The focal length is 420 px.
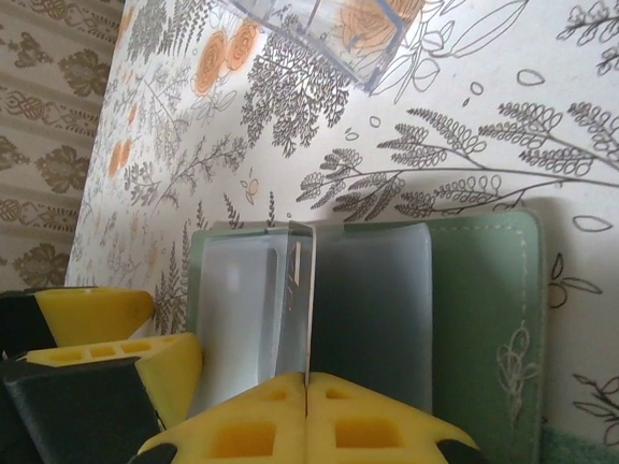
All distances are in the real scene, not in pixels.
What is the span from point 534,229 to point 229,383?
0.117m

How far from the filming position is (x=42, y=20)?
551 mm

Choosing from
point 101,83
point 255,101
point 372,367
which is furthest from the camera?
point 101,83

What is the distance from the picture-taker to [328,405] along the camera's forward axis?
0.244ft

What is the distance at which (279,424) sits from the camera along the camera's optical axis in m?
0.069

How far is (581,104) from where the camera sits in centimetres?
8.7

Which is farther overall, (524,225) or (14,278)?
(14,278)

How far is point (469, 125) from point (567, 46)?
0.026 m

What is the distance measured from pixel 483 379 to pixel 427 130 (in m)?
0.066

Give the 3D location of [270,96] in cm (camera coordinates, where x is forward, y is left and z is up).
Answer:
(19.0, 1.8, 6.2)

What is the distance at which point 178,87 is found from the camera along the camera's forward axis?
0.298 metres

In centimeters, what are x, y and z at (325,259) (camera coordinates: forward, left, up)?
(12.9, -0.5, -0.8)

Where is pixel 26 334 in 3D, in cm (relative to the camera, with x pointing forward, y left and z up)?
(22.0, 15.3, -5.5)

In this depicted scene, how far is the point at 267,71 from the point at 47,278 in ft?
1.788

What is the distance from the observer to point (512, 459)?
0.269 feet

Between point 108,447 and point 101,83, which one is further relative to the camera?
point 101,83

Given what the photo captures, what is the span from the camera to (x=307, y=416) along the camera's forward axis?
0.071 metres

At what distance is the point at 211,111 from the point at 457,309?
19.3 centimetres

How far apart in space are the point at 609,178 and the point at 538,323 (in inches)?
1.21

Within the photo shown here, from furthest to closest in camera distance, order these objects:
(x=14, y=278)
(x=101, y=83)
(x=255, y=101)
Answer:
(x=101, y=83) > (x=14, y=278) > (x=255, y=101)

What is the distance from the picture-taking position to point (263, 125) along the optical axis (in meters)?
0.190

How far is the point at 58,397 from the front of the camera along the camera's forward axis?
12.4 centimetres

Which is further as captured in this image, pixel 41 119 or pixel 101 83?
pixel 101 83
